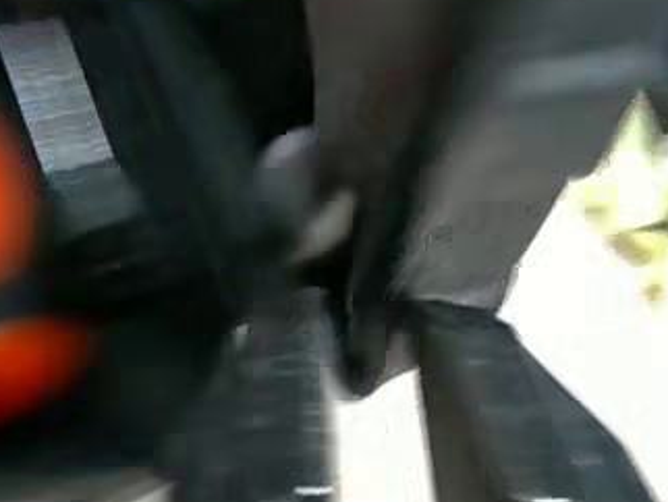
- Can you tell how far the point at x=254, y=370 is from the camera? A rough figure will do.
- 4 in.
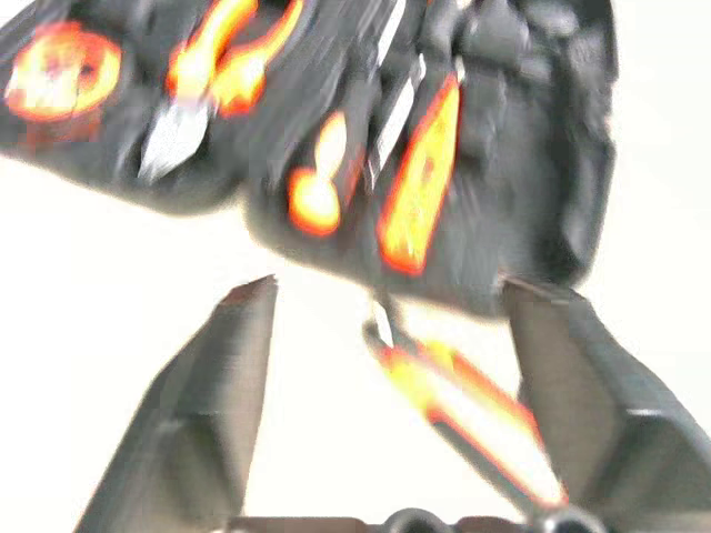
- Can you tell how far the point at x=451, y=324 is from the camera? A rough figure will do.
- 6 in.
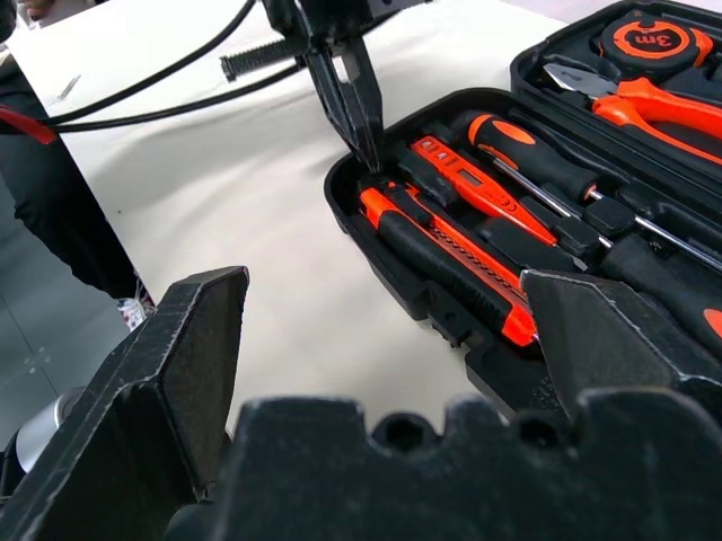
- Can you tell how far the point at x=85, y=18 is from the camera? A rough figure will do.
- 21 in.
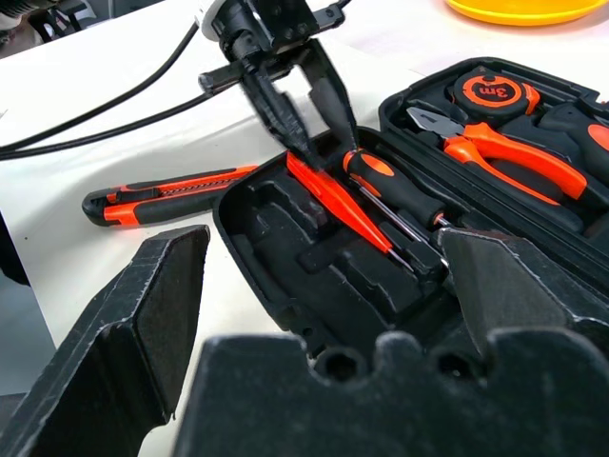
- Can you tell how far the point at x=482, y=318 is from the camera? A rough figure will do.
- 3 in.
